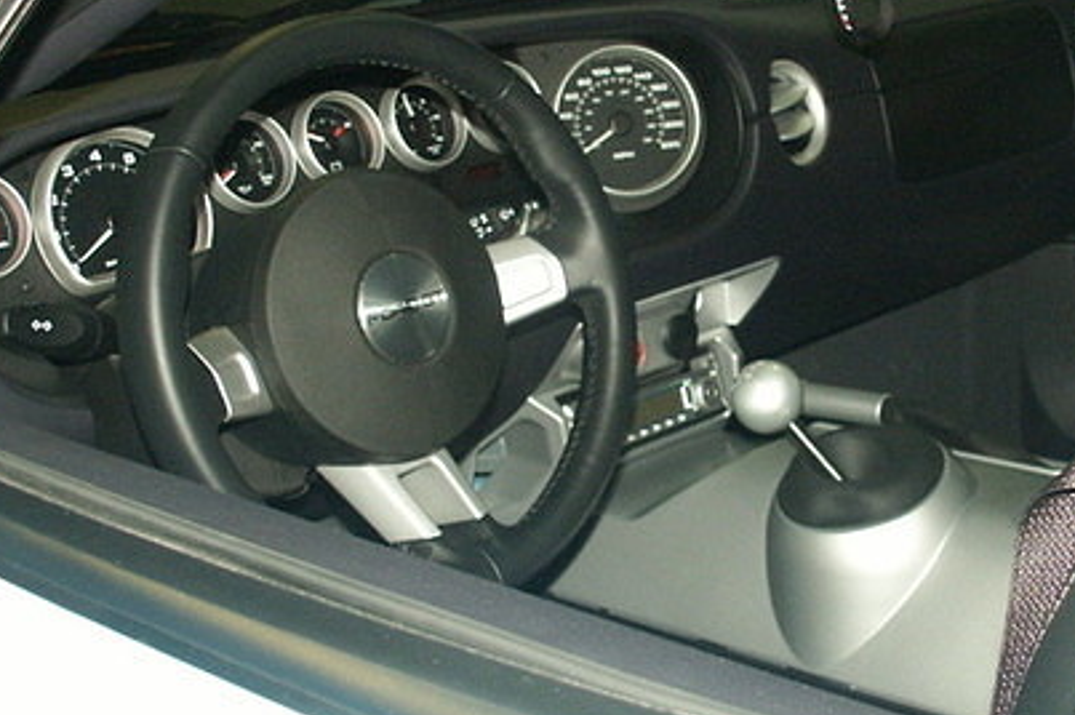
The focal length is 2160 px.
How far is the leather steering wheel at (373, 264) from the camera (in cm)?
130.7
